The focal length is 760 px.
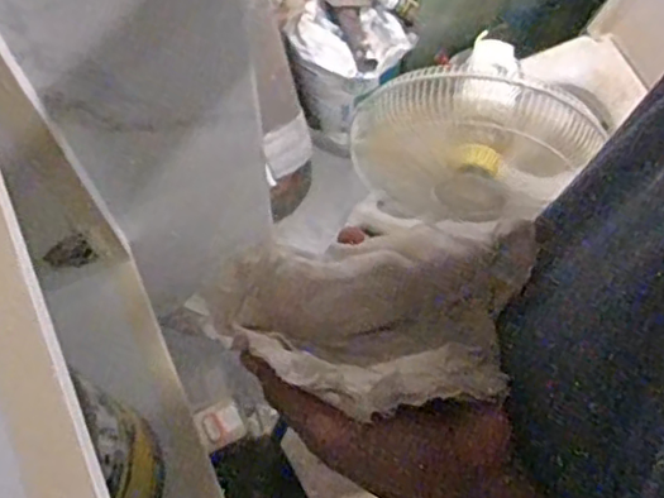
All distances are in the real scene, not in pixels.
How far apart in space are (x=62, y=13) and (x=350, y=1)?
4.977 feet

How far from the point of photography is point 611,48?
5.502 feet

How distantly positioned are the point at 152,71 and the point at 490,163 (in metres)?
0.781

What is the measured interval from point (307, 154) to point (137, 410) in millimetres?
1341

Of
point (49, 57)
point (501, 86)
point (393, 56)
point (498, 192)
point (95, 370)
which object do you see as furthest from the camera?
point (393, 56)

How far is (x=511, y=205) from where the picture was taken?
4.154ft

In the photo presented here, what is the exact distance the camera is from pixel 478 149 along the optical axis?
124.3cm

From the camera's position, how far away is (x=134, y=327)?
2.416ft

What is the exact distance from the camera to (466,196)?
4.083 ft

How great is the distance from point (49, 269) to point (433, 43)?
1381 millimetres

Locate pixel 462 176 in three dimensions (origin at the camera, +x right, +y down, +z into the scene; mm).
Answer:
(211, -118, 1228)

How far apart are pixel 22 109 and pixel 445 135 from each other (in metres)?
0.776

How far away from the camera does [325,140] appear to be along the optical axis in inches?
78.96

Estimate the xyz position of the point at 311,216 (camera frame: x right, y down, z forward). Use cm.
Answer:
(-5.2, -8.3, 196.2)

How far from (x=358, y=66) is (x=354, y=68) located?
0.012 meters

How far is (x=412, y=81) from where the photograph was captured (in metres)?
1.141

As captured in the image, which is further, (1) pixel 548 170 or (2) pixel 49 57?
(1) pixel 548 170

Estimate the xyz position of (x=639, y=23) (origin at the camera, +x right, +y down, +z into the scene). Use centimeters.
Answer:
(67.7, -49.7, 166.0)

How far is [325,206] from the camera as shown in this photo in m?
1.975

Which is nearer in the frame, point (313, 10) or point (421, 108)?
point (421, 108)

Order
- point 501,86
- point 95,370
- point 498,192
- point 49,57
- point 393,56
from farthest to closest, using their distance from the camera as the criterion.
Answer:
point 393,56, point 498,192, point 501,86, point 95,370, point 49,57

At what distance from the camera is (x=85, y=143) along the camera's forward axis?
59.6 centimetres

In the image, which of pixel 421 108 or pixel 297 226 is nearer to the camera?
pixel 421 108
